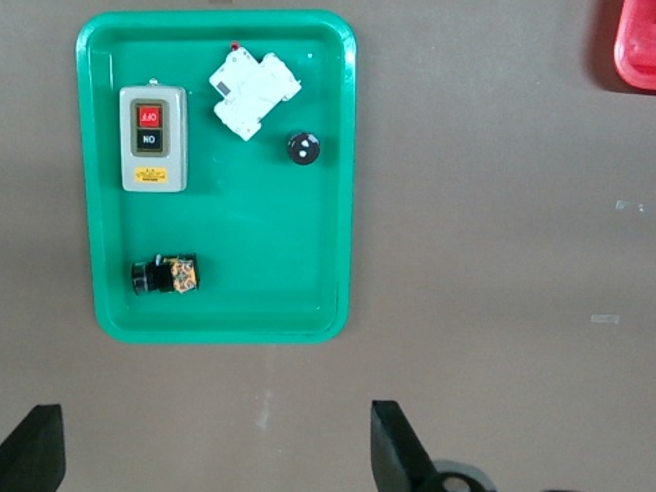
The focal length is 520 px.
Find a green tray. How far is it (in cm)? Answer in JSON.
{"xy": [265, 219], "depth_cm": 54.2}
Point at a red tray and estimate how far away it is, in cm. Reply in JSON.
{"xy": [647, 41], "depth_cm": 49.1}
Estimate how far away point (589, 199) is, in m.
0.53
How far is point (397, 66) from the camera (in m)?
0.51
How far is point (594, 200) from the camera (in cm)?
53.2
